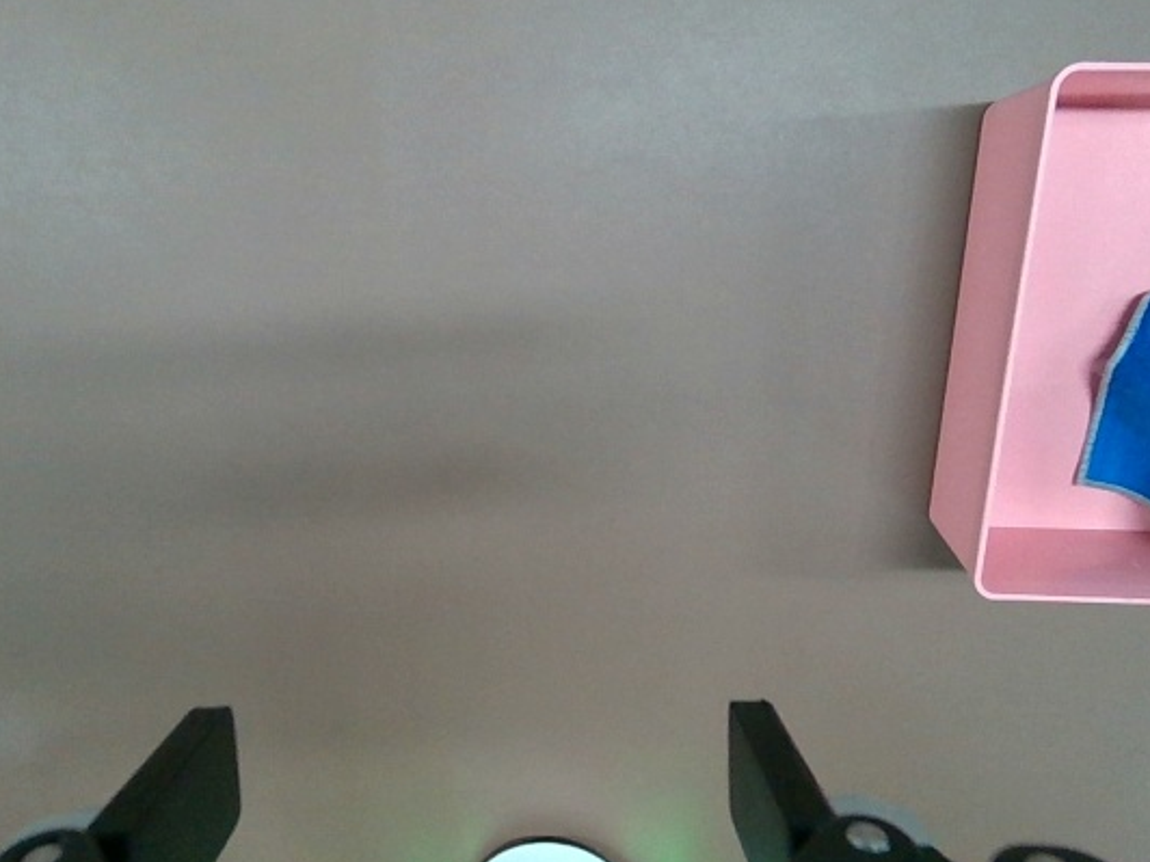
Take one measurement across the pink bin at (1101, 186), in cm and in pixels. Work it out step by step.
True size ≈ 32.6 cm
Edge pixels: (1078, 65), (1078, 599)
Size in the image = 599 − 65 = 534 px
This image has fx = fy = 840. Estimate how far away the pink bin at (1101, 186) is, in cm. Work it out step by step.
Depth = focal length × true size ÷ size in the image = 840 × 32.6 ÷ 534 = 51.3 cm
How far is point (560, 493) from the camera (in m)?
0.637
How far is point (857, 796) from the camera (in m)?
0.690
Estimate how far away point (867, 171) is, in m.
0.563
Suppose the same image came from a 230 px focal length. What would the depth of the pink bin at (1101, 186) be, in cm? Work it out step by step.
Depth = focal length × true size ÷ size in the image = 230 × 32.6 ÷ 534 = 14.0 cm
